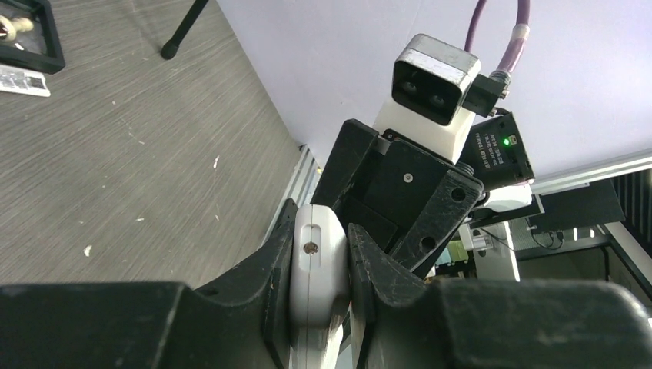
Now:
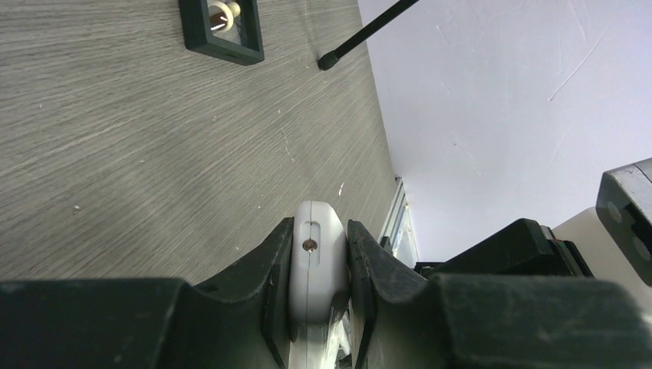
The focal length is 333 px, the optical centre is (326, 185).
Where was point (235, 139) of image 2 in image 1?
[59, 132]
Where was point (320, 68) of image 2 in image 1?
[163, 57]
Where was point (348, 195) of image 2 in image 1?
[228, 166]
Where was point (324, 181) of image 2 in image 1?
[190, 157]
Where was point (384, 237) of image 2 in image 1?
[288, 199]
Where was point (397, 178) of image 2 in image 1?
[302, 146]
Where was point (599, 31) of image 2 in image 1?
out of view
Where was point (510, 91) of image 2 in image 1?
[369, 44]
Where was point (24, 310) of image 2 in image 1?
on the gripper
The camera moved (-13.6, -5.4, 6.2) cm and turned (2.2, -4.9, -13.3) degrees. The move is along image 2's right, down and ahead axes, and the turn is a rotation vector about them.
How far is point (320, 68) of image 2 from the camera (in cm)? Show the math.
Match in image 1: (163, 57)
Lens distortion: small
Corrected for the turn = (163, 57) rotated by (-2.2, 4.9, 13.3) degrees = (229, 46)
Shift in x = 229 − 320 = -91 px
Pixels from centre = 229 − 326 = -97 px
Depth = (focal length × move right − pixels from centre × move ahead) / shift = (333 × (-13.6) − (-97) × 6.2) / (-91) = (-4528.8 − (-601.4)) / (-91) = -3927.4 / (-91) = 43.2 cm
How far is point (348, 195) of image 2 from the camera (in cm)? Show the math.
Match in image 1: (228, 166)
Lens distortion: small
Corrected for the turn = (228, 166) rotated by (-2.2, 4.9, 13.3) degrees = (264, 161)
Shift in x = 264 − 348 = -84 px
Pixels from centre = 264 − 326 = -62 px
Depth = (focal length × move right − pixels from centre × move ahead) / shift = (333 × (-13.6) − (-62) × 6.2) / (-84) = (-4528.8 − (-384.4)) / (-84) = -4144.4 / (-84) = 49.3 cm
